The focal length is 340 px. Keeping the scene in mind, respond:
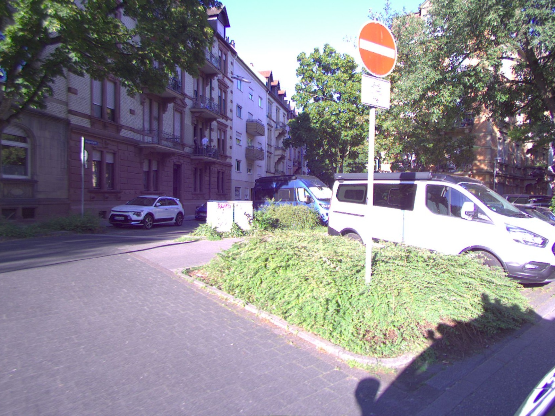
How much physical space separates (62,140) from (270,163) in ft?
113

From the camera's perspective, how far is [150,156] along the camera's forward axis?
22.7 meters

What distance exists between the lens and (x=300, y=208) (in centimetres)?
1438

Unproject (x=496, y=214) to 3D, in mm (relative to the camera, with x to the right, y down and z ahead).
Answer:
(3851, 115, 6017)

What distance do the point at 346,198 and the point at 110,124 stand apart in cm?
1574

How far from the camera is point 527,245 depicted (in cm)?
566

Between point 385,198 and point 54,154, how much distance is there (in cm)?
1524

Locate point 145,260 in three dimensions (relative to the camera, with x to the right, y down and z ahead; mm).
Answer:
(-2785, 1062, 7303)

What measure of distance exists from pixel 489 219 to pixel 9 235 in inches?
477

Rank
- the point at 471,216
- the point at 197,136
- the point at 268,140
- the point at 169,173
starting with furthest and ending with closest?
the point at 268,140 > the point at 197,136 > the point at 169,173 > the point at 471,216

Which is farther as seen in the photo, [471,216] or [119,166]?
[119,166]

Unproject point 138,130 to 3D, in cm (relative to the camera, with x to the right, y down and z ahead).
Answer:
(-863, -463, 2147)

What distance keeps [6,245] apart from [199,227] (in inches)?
199

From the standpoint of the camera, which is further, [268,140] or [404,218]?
[268,140]

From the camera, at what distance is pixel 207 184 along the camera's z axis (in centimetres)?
3059

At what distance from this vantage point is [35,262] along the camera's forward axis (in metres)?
6.74

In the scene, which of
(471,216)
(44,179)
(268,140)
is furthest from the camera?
(268,140)

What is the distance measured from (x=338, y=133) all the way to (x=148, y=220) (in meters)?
15.9

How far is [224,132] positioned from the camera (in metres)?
33.8

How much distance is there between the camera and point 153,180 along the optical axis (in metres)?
23.9

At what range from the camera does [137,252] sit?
8179mm

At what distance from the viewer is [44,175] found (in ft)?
50.6

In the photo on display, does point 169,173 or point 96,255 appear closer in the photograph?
point 96,255
